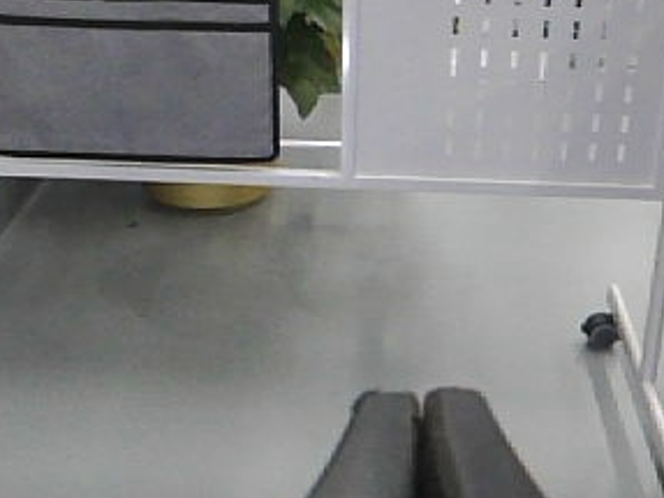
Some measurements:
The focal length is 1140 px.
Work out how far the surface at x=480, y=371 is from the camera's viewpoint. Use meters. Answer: 1.890 meters
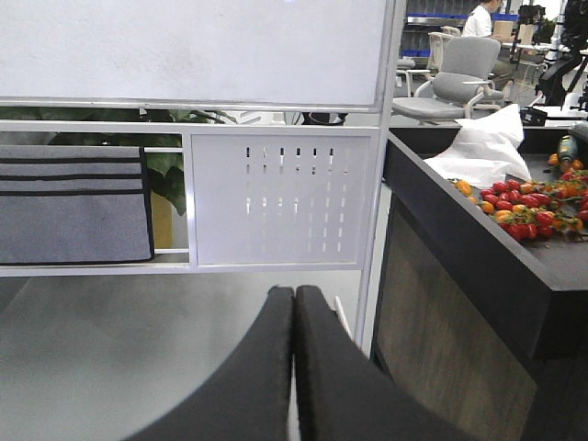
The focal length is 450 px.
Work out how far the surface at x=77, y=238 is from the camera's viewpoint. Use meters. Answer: 1.088 meters
